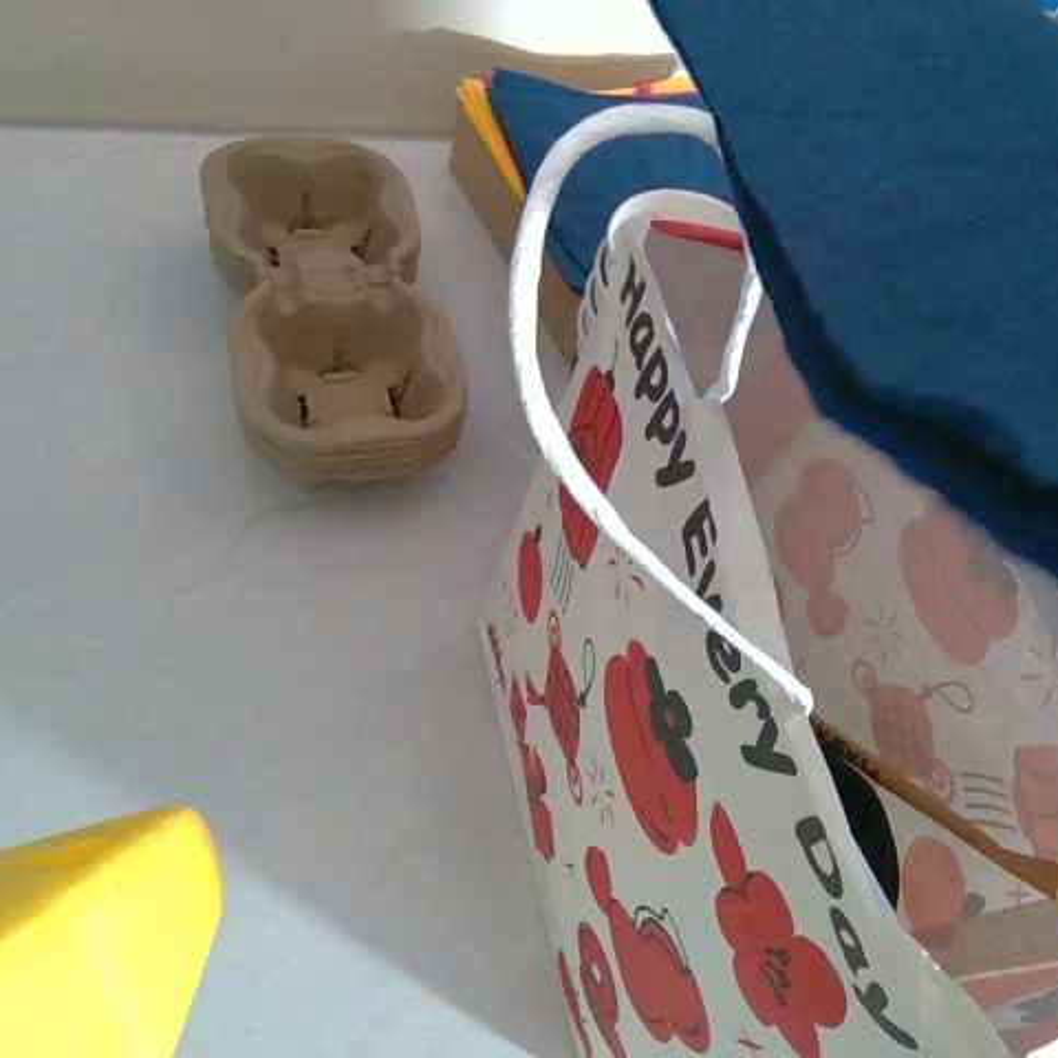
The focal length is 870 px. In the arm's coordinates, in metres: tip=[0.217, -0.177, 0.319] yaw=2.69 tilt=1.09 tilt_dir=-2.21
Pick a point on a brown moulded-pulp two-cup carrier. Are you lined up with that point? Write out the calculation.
Brown moulded-pulp two-cup carrier: pixel (338, 331)
Going straight down, the gripper lands at: (398, 1049)
Offset right in the image: about -0.081 m
Offset up in the image: about 0.311 m
Image right, in the arm's axes = (cos(yaw), sin(yaw)) = (cos(2.69), sin(2.69)) = (-0.900, 0.436)
Image up, in the arm's axes = (-sin(yaw), cos(yaw)) = (-0.436, -0.900)
Move = offset right * image right + offset up * image up = -0.081 * (-0.900, 0.436) + 0.311 * (-0.436, -0.900) = (-0.063, -0.315) m
Goal = tip + move = (0.217, -0.177) + (-0.063, -0.315) = (0.154, -0.492) m
Length of the move = sqrt((-0.063)^2 + (-0.315)^2) = 0.321 m
Lined up (within 0.02 m)? 0.321 >= 0.02, so no
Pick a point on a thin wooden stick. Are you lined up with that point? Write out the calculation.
Thin wooden stick: pixel (931, 807)
Going straight down, the gripper lands at: (398, 1049)
Offset right in the image: about 0.160 m
Offset up in the image: about 0.066 m
Image right, in the arm's axes = (cos(yaw), sin(yaw)) = (cos(2.69), sin(2.69)) = (-0.900, 0.436)
Image up, in the arm's axes = (-sin(yaw), cos(yaw)) = (-0.436, -0.900)
Move = offset right * image right + offset up * image up = 0.160 * (-0.900, 0.436) + 0.066 * (-0.436, -0.900) = (-0.173, 0.010) m
Goal = tip + move = (0.217, -0.177) + (-0.173, 0.010) = (0.044, -0.167) m
Length of the move = sqrt((-0.173)^2 + 0.010^2) = 0.173 m
Lined up (within 0.02 m)? 0.173 >= 0.02, so no
